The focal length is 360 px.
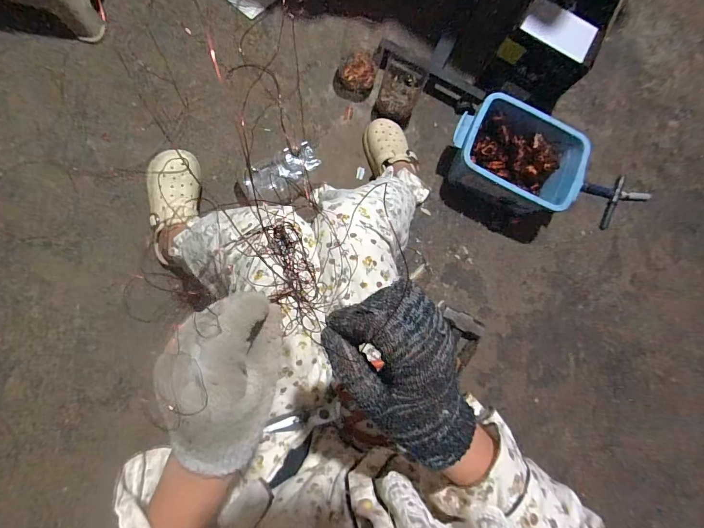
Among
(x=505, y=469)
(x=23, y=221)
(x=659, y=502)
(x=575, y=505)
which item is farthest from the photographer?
(x=659, y=502)

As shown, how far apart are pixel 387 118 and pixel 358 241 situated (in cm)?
54.9

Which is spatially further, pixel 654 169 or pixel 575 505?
pixel 654 169

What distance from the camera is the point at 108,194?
2.692 ft

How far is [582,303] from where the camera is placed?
89.5 centimetres

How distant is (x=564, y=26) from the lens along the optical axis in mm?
717

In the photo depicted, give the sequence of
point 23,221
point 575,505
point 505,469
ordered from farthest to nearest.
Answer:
point 23,221 > point 575,505 > point 505,469

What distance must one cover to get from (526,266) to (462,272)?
0.528 ft

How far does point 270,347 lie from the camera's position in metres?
0.25

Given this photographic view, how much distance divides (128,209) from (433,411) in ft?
2.79

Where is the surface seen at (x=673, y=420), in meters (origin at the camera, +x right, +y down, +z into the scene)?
(0.790, 0.384, 0.897)

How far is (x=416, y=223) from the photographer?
87.9cm

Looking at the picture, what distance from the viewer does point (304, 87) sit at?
2.918 ft

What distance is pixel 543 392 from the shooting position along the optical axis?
0.88 m

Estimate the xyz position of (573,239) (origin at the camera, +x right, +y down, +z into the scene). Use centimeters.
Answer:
(55.8, -6.3, 91.0)

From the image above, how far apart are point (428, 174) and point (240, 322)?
29.88 inches

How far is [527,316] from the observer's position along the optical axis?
88.4cm

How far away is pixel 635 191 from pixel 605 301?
29.1cm

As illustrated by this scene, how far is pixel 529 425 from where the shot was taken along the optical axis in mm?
866

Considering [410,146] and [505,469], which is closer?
[505,469]

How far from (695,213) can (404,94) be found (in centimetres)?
80.4

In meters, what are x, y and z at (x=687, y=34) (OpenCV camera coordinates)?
(0.852, -0.582, 0.918)

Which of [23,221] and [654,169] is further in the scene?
[654,169]
